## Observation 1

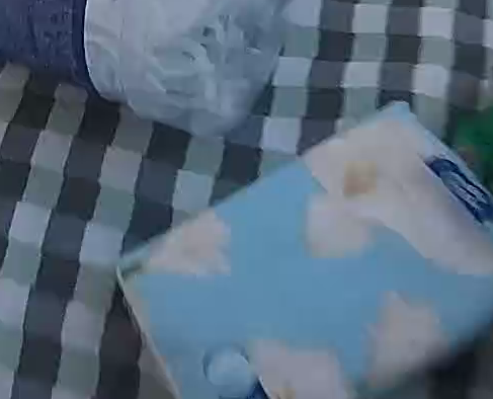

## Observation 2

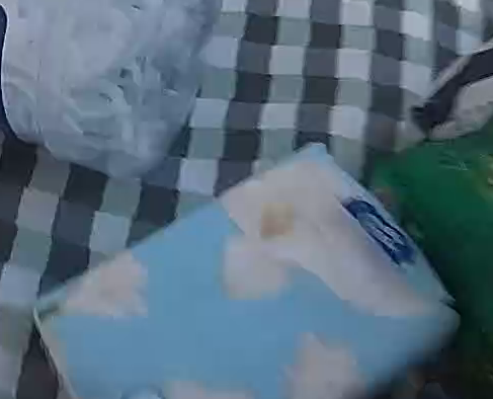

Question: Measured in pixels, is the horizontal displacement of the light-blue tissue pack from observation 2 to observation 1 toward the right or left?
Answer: right

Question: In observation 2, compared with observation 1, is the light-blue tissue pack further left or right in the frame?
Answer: left

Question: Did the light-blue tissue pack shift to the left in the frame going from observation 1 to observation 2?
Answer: yes

